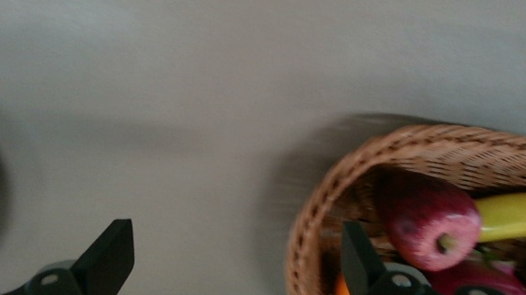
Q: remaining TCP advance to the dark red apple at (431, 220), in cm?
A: 10.1 cm.
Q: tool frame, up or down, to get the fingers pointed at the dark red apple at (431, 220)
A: Down.
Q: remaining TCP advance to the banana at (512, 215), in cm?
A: 14.9 cm.
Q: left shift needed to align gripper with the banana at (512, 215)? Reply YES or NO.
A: NO.
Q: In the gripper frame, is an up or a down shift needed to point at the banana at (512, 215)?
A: Down.
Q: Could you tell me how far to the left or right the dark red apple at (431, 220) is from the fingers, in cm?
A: 14.0 cm to the right.
